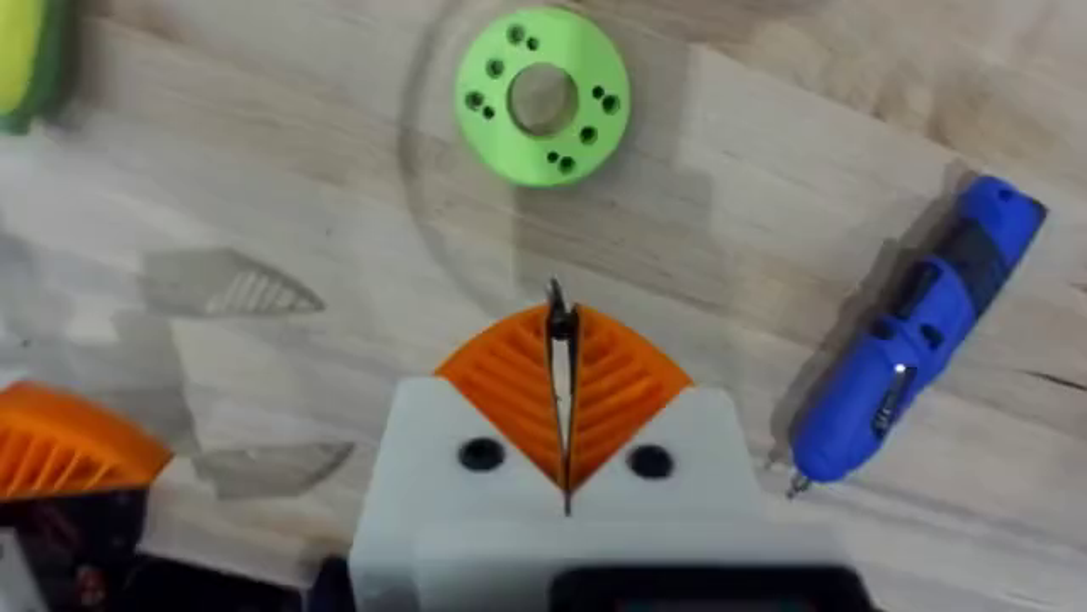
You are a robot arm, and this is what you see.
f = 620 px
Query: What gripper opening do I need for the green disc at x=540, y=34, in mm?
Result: 87
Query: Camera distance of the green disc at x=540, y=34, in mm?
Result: 303
